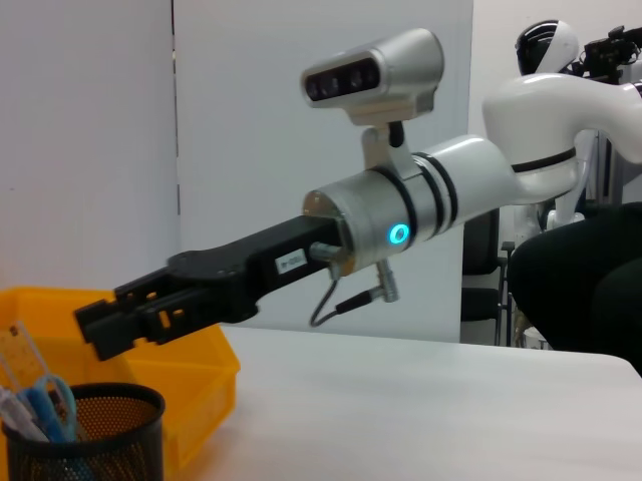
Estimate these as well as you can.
depth to the spot at (613, 286): 1.035 m
the spot at (330, 206)–the blue-handled scissors at (48, 405) distance: 0.197 m
the spot at (66, 397) → the spot at (566, 343) length: 1.104 m
distance to the spot at (140, 184) minus distance to the blue-handled scissors at (48, 405): 0.463 m
more distant of the spot at (330, 206) / the spot at (30, 21): The spot at (30, 21)
